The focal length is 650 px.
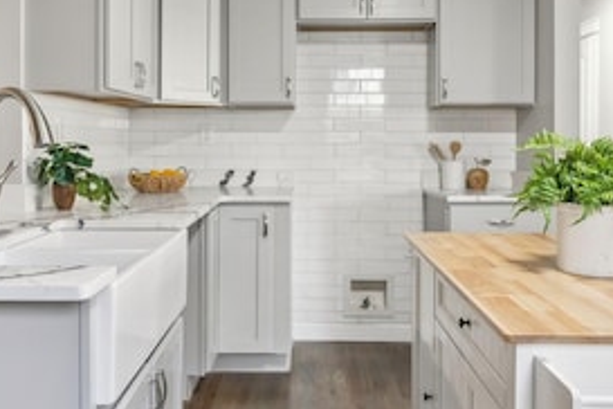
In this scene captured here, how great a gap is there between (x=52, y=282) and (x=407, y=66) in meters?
3.25

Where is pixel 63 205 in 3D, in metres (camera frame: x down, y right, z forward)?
(0.00, -1.03, 2.77)

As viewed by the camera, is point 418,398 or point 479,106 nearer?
point 418,398

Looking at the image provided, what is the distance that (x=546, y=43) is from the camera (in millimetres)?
3648

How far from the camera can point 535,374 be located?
121cm

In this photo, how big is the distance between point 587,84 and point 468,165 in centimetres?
274

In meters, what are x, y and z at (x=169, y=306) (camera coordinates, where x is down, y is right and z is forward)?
(0.32, -0.45, 2.16)

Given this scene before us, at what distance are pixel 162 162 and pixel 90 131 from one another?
2.61ft

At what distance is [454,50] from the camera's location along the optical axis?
380cm

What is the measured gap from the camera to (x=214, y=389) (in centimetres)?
342

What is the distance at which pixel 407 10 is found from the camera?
3.81m

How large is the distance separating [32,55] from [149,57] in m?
0.76

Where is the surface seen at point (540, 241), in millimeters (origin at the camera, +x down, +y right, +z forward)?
(114, 770, 2195)

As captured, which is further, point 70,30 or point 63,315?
point 70,30

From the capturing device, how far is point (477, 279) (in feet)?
5.29

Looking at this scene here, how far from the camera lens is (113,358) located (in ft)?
4.87

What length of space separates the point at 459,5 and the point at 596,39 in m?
2.79

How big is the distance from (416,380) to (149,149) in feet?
8.50

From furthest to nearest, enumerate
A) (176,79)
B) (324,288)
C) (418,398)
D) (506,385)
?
(324,288), (176,79), (418,398), (506,385)

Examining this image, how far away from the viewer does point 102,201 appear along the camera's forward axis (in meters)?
2.70

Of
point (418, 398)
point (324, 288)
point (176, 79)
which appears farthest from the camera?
point (324, 288)

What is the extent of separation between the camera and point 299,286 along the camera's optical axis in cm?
432

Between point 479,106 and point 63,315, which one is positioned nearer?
point 63,315
